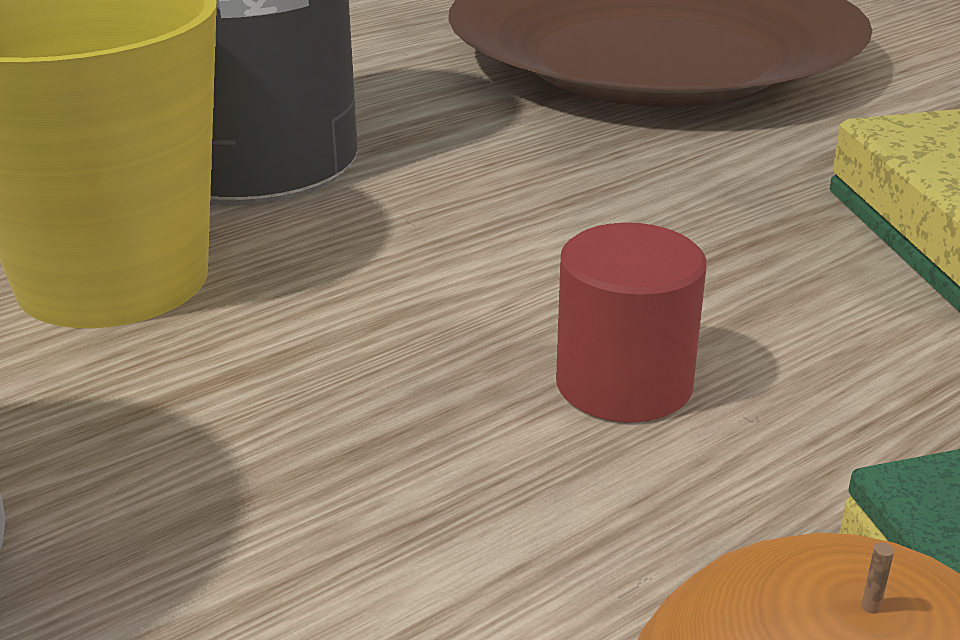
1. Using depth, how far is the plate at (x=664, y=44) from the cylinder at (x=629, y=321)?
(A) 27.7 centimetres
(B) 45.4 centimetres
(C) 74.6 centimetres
A
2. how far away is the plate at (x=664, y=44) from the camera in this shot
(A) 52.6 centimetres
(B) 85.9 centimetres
A
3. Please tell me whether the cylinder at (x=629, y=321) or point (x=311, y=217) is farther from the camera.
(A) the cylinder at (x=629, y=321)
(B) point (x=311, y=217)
B
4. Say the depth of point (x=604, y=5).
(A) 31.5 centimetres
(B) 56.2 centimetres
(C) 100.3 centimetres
B
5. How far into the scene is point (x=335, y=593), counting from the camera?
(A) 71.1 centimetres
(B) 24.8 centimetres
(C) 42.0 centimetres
B
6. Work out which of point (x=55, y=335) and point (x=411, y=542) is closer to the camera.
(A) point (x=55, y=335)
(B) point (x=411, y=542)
B
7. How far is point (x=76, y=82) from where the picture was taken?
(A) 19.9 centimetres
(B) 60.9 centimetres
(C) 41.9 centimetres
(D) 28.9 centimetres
D
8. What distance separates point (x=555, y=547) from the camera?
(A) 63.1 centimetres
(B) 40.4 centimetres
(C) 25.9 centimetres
C
